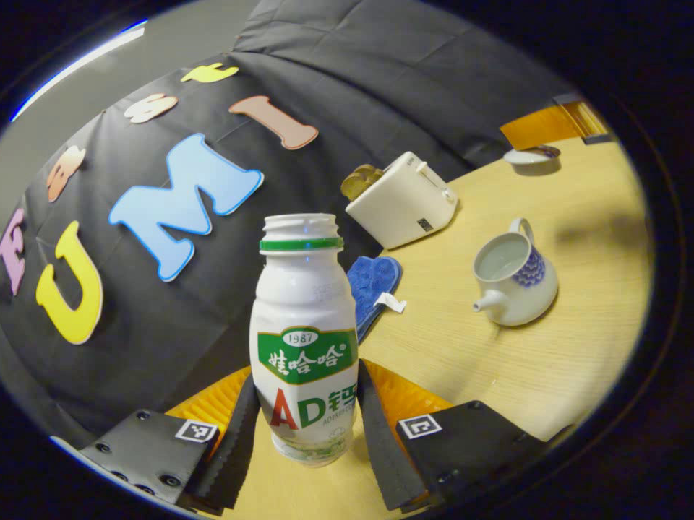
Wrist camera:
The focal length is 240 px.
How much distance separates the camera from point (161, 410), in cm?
about 36 cm
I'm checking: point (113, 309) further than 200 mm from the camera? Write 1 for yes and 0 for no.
1
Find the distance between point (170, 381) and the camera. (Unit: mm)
about 400 mm
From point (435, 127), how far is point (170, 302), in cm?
about 104 cm
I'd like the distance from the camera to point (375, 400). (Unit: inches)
about 4 in
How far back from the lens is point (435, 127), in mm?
about 658 mm
